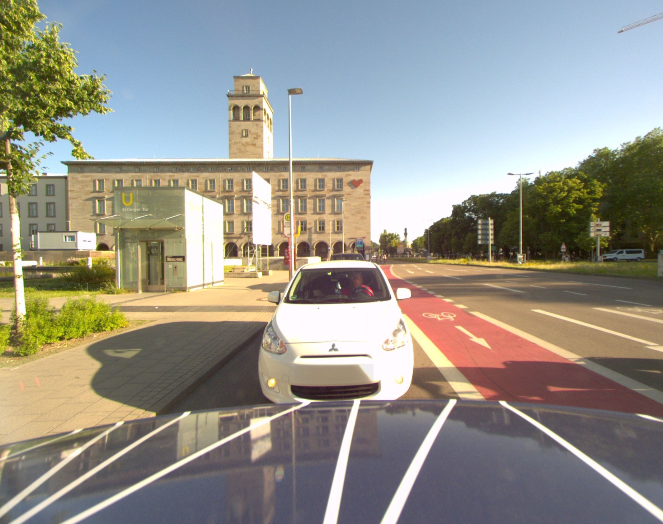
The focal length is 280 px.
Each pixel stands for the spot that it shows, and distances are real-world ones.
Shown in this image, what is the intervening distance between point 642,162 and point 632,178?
267 inches

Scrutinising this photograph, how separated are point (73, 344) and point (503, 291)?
1272cm

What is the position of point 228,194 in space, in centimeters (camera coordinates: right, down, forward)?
(-1966, -1321, 5739)

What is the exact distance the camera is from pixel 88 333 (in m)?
5.86

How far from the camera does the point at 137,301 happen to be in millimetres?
10613

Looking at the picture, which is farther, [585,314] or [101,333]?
[585,314]

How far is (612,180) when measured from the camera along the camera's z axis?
2204 inches

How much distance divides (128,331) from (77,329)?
1.19 metres

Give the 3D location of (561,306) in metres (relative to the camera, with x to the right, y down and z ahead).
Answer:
(6.72, 1.29, 7.66)

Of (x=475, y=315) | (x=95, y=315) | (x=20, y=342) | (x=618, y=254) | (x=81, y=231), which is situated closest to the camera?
(x=20, y=342)

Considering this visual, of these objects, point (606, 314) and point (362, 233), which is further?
point (362, 233)

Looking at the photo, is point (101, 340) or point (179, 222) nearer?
point (101, 340)

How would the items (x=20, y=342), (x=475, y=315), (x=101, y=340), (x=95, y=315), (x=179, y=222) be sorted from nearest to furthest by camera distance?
(x=20, y=342) → (x=101, y=340) → (x=95, y=315) → (x=475, y=315) → (x=179, y=222)

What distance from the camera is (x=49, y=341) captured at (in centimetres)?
518

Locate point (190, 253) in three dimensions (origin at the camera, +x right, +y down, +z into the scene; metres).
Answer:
(-5.70, -0.38, 12.27)

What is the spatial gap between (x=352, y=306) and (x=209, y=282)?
11.3m

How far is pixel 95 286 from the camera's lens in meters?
14.7

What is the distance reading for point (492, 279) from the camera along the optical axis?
1571cm

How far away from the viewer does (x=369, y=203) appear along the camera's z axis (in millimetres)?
55344

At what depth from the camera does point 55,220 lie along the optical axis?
64.1 metres

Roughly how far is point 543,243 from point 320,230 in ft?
145

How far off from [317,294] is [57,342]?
14.6 ft

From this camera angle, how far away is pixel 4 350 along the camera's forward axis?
16.3ft
